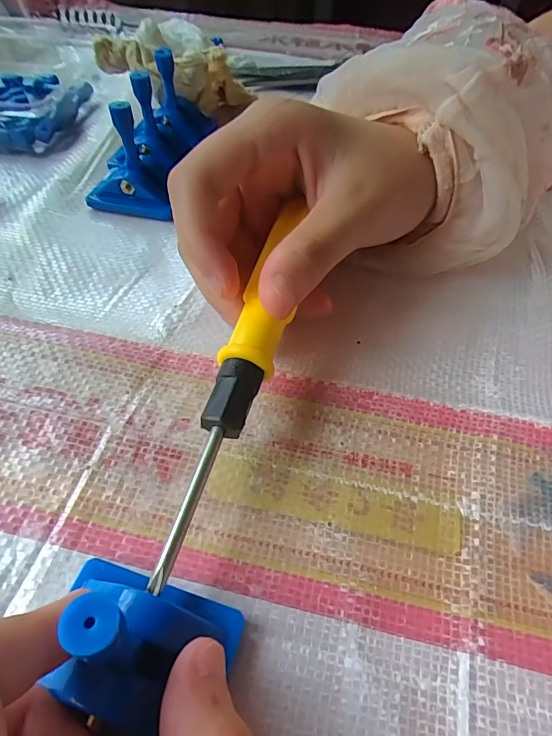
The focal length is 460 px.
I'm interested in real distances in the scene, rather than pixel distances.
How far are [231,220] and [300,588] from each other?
0.121 m

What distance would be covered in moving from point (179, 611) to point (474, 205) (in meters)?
0.171

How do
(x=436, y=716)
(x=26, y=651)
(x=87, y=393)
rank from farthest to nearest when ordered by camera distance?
(x=87, y=393)
(x=436, y=716)
(x=26, y=651)

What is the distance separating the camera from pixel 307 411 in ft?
0.518

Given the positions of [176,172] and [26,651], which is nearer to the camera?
[26,651]

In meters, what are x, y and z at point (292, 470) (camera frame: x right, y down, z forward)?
(0.005, 0.031, 0.142)

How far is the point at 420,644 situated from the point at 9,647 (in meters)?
0.092

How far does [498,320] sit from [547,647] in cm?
11.7

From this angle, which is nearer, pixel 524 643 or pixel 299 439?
pixel 524 643

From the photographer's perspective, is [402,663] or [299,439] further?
[299,439]

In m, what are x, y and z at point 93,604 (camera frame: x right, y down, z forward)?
(-0.031, 0.041, 0.080)

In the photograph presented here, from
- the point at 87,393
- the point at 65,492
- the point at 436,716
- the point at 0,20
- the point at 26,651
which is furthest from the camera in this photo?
the point at 0,20

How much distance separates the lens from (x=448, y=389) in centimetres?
16.6

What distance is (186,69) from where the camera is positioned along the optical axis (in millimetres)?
266

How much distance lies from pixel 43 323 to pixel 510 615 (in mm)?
181

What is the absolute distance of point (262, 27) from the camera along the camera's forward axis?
1.392 feet

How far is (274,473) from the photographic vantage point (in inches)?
5.57

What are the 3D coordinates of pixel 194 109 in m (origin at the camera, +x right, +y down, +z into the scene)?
(-0.049, -0.156, 0.280)

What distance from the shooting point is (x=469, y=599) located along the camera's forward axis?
0.121 m

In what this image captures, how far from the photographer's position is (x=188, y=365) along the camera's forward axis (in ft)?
0.552

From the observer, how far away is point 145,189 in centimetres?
22.6

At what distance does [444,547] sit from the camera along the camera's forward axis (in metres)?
0.130

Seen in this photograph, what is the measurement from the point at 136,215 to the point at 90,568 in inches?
6.65
